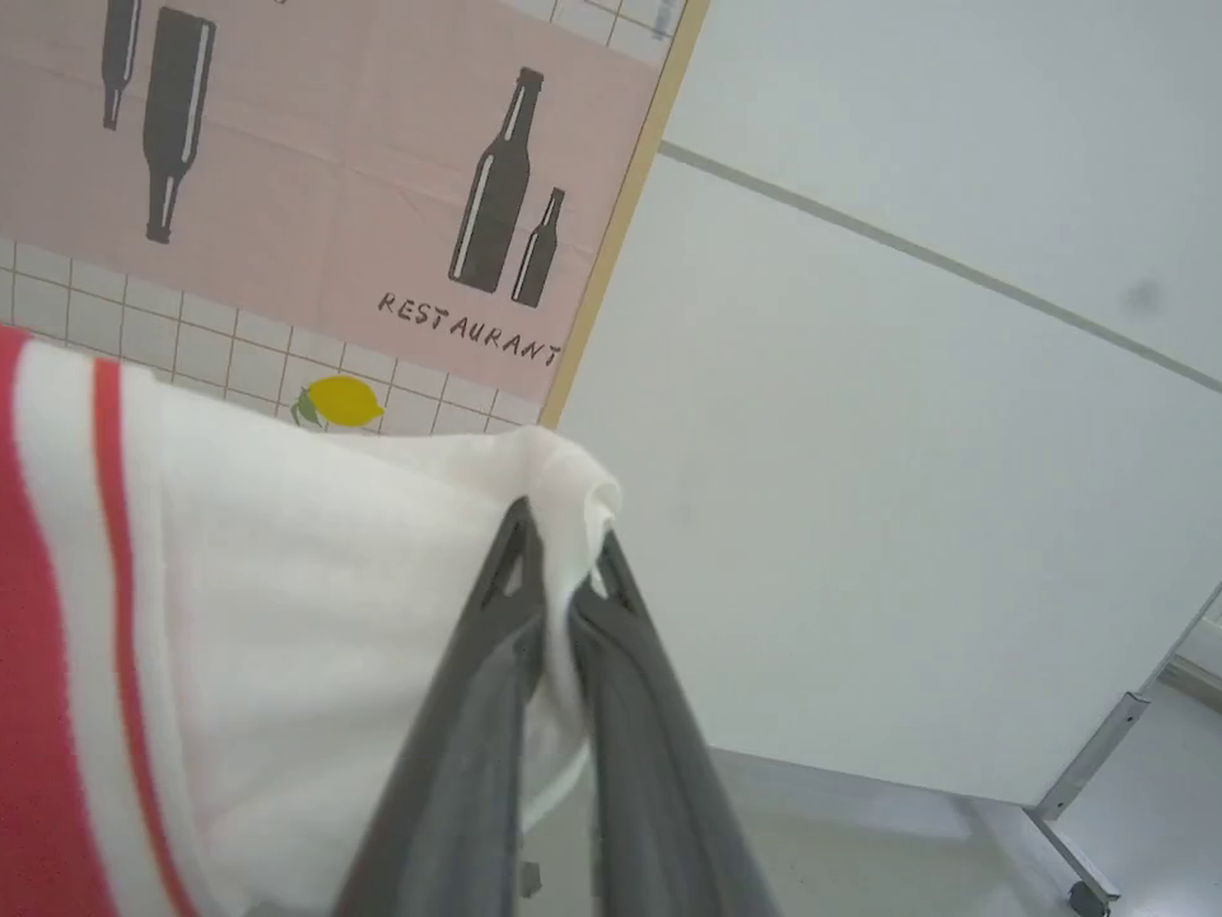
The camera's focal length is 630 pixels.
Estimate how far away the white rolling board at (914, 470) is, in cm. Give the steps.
Actual span ≈ 78.5 cm
Opposite edges: (793, 762), (989, 292)
Span in the image = √((989 - 793)² + (762 - 292)²) = 509 px
Depth = focal length × actual span / span in the image = 630 × 78.5 / 509 = 97.2 cm
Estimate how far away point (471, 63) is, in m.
0.51
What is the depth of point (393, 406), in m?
0.61
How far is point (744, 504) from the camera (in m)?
0.87
